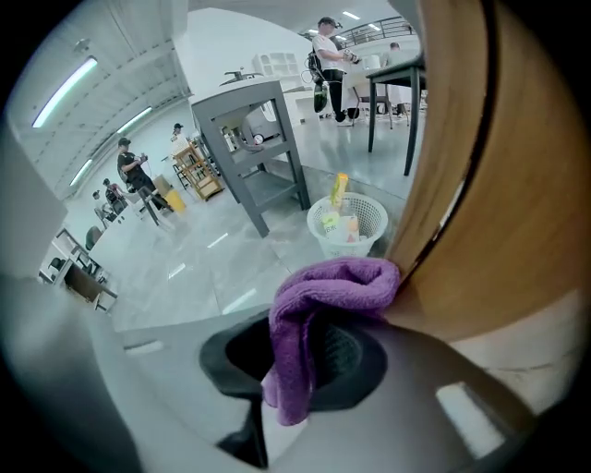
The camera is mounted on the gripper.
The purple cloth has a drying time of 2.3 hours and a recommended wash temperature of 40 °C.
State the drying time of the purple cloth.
The drying time of the purple cloth is 2.3 hours.
Compute the norm of the vector from the white waste basket at (x=347, y=222) to the point at (x=236, y=275). Reply in plain English.
About 643 mm, straight-line.
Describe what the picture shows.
A gripper holds a purple cloth in a bright, white-walled room with a grey shelf unit, a white basket of items, a wooden panel on the right and several people working in the background.
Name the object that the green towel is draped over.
The towel is purple, not green; it's draped over the black gripper.
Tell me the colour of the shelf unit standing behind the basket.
The shelf unit is grey.
